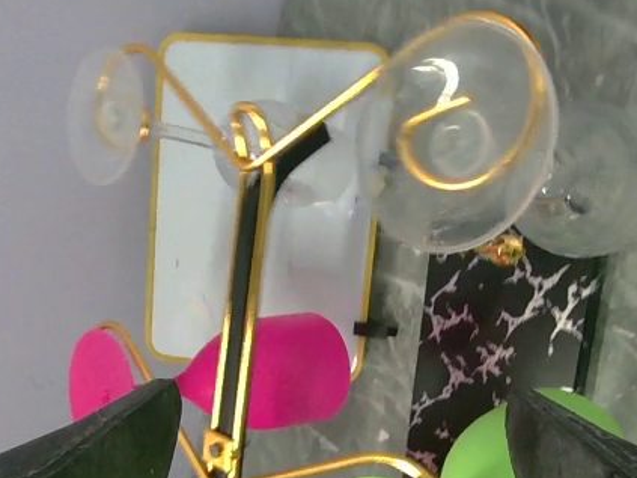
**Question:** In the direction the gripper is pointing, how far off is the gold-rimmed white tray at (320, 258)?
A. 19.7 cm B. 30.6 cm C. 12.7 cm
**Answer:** B

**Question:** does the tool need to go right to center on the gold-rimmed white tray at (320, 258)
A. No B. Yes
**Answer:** A

